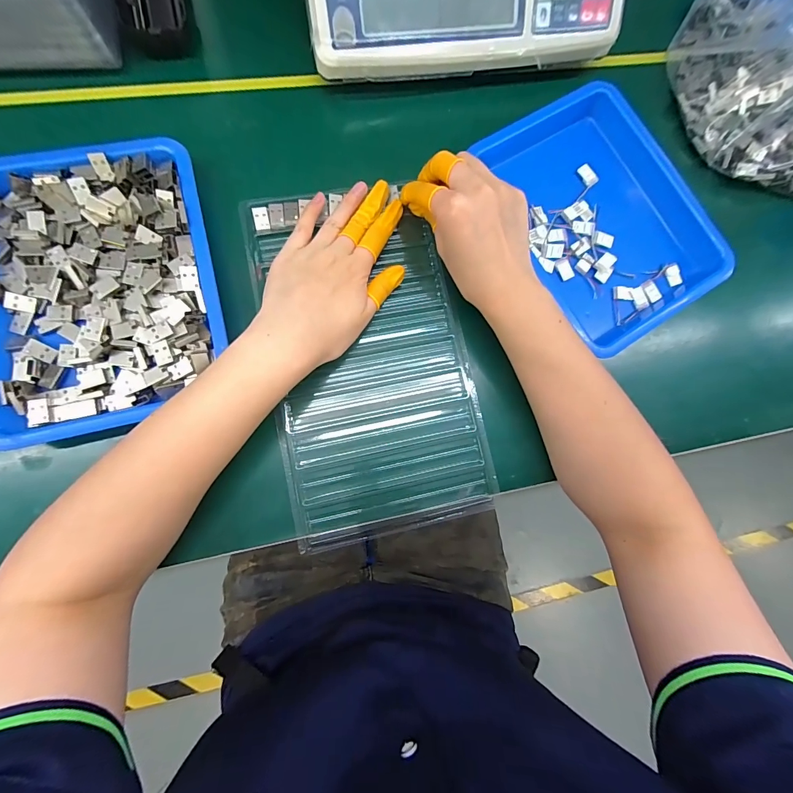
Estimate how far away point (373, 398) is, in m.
0.299
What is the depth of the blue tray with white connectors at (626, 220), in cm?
33.4
